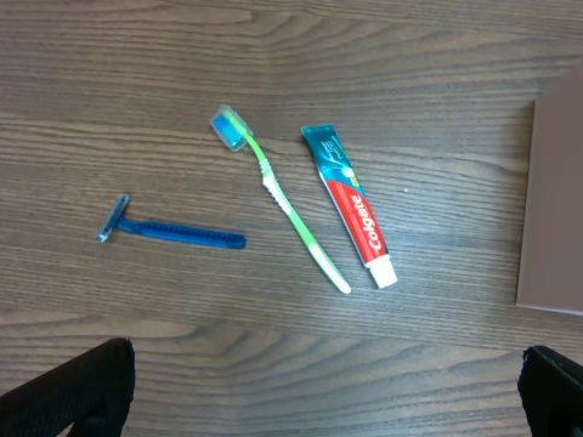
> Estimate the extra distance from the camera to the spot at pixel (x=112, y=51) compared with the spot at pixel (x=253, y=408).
~2.4 in
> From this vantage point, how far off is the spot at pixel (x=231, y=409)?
~12.2 in
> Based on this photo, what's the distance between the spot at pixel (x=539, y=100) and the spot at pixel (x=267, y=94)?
~9.3 in
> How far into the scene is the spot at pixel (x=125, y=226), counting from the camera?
~13.1 in
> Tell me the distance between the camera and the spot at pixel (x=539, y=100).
~12.6 in
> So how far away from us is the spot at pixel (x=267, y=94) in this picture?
~13.8 in
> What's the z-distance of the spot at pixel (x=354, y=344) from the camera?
~12.2 in
